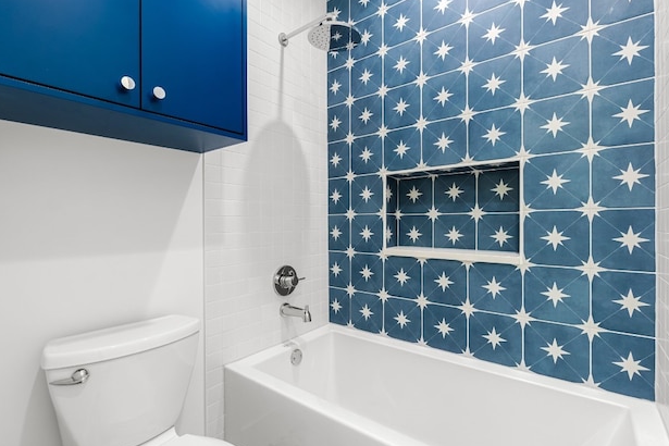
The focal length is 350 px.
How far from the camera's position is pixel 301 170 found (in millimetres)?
1927

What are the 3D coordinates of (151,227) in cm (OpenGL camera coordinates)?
(-68, -2, -131)

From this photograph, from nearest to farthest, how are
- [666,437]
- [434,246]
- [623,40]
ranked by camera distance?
[666,437]
[623,40]
[434,246]

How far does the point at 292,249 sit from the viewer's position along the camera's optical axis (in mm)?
1869

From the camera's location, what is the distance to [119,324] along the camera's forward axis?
121 cm

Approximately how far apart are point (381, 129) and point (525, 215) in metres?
0.83

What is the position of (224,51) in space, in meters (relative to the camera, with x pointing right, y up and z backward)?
(-0.37, 0.58, -1.17)

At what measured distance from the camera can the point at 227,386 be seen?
153 cm

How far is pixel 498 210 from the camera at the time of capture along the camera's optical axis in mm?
1614

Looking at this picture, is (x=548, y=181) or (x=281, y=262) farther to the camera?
(x=281, y=262)

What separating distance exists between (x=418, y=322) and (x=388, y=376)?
314mm

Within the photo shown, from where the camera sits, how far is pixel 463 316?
1.60 metres

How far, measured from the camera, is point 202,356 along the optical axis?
1481 millimetres

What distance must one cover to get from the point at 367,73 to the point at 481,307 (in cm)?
134

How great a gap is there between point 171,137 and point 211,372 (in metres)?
0.99

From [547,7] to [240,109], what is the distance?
1270 millimetres

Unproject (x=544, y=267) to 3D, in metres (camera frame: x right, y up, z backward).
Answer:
(0.85, -0.18, -1.40)

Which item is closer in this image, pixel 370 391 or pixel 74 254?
pixel 74 254

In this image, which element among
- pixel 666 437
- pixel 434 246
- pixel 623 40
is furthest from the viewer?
pixel 434 246

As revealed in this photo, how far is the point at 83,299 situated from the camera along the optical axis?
1133 millimetres

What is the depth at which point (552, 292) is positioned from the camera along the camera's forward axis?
4.55 feet

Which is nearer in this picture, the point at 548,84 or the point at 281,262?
the point at 548,84

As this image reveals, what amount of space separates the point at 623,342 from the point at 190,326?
5.08 feet
